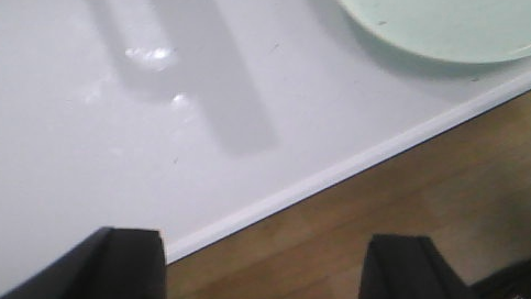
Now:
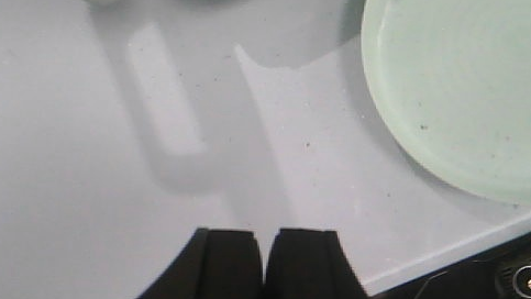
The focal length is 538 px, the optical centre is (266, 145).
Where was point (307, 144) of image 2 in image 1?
[275, 50]
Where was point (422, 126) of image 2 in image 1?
[381, 22]
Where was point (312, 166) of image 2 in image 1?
[281, 69]
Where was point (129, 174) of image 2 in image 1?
[101, 90]
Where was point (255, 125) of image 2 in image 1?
[226, 39]
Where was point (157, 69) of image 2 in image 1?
[133, 0]
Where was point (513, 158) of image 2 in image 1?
[465, 41]
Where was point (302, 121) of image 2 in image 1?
[270, 32]
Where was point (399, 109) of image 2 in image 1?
[358, 8]
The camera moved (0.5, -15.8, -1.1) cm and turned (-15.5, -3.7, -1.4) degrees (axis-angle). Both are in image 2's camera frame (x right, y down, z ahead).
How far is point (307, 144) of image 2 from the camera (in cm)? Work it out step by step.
In image 1: (275, 50)
Lens distortion: small
With the camera's turn undone = (275, 50) rotated by (15.5, 3.7, 1.4) degrees = (317, -112)
Parallax in y = -112 − 144 = -256 px
Pixels from centre = -112 − 145 = -257 px
Depth = (focal length × move down − pixels from centre × move ahead) ÷ parallax = (538 × (-15.8) − (-257) × (-1.1)) ÷ (-256) = (-8500.4 − 282.7) ÷ (-256) = -8783.1 ÷ (-256) = 34.3 cm
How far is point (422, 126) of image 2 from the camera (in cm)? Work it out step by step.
In image 1: (381, 22)
Lens distortion: small
With the camera's turn undone = (381, 22) rotated by (15.5, 3.7, 1.4) degrees = (438, -146)
Parallax in y = -146 − 126 = -272 px
Pixels from centre = -146 − 145 = -291 px
Depth = (focal length × move down − pixels from centre × move ahead) ÷ parallax = (538 × (-15.8) − (-291) × (-1.1)) ÷ (-272) = (-8500.4 − 320.1) ÷ (-272) = -8820.5 ÷ (-272) = 32.4 cm
